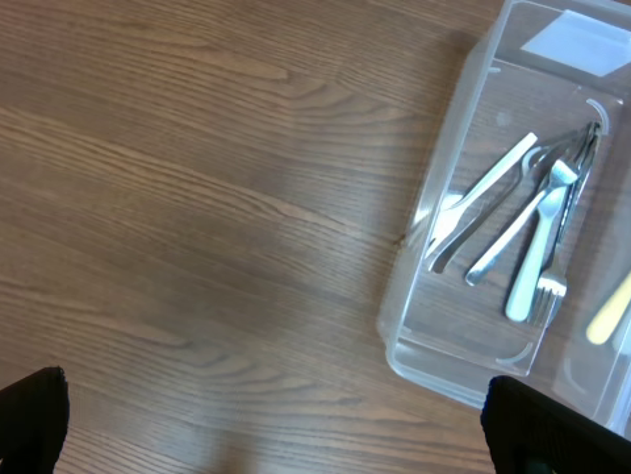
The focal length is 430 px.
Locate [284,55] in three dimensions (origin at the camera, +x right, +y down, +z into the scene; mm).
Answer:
(-31, -178, 420)

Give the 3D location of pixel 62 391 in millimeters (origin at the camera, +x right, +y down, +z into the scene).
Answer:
(-56, 34, 89)

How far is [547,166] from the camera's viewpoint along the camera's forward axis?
0.440 metres

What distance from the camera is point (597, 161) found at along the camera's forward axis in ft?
1.455

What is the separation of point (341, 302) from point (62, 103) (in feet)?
1.119

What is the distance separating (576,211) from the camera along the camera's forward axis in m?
0.442

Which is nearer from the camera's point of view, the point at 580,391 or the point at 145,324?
the point at 145,324

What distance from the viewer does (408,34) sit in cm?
42.8

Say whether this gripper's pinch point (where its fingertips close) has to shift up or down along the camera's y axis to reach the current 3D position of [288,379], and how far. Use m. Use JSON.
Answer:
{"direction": "down", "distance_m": 0.108}

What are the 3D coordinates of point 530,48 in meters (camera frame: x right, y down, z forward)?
(0.194, -0.172, 0.405)

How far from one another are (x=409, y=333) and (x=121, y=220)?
307 millimetres

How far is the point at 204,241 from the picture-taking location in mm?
416

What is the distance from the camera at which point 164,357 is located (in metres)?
0.415

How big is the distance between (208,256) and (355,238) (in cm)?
14.7

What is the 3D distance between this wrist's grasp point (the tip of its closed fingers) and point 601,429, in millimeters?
60

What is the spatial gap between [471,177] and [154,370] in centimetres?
36.9

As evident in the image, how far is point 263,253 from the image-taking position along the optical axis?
42.1 centimetres

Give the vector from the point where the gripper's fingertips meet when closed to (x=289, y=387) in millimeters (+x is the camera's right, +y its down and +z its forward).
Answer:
(-17, 116, 330)

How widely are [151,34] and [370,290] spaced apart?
33.3 cm

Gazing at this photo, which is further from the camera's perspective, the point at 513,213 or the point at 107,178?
the point at 513,213

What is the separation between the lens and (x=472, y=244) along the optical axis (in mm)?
436

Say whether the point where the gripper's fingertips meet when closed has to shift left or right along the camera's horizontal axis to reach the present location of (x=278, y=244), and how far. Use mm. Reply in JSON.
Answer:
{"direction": "left", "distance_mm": 29}

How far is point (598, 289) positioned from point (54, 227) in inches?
21.46

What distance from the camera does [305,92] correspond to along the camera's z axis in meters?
0.422

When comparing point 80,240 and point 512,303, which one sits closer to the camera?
point 80,240
